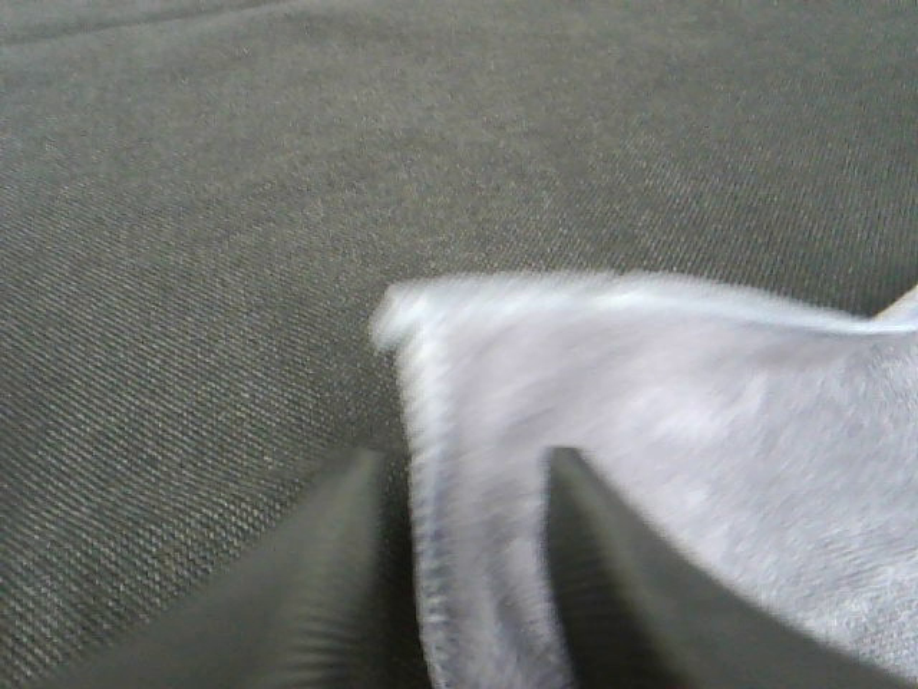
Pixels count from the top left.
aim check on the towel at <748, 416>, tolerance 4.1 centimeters no
